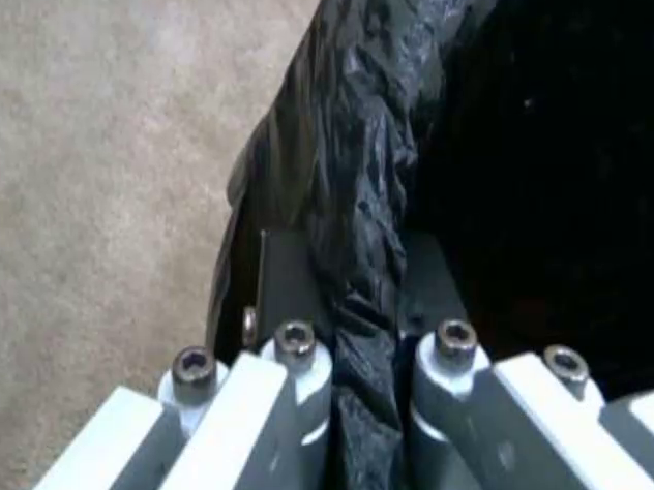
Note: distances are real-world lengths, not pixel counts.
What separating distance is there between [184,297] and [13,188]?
0.545 feet

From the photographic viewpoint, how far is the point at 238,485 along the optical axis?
0.222 ft

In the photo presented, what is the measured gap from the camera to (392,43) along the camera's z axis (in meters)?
0.115

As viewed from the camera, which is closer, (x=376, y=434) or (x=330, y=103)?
(x=376, y=434)

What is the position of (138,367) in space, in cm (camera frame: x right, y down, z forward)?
(-15.8, 7.7, 41.8)

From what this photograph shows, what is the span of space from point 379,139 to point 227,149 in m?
0.532

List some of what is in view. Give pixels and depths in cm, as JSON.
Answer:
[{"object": "crumpled liner", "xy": [364, 191], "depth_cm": 10.5}]

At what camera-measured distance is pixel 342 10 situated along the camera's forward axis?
0.404 feet

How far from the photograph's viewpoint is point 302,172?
0.378 ft

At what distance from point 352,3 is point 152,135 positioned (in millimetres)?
477

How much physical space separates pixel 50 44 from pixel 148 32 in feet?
0.442

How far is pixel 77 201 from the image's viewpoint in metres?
0.458

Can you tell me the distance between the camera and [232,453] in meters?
0.070

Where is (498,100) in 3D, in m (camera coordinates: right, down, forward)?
(0.065, -0.041, 0.195)

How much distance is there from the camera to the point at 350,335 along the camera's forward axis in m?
0.097

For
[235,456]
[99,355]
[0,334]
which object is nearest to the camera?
[235,456]

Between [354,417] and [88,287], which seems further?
[88,287]

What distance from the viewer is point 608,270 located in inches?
9.13
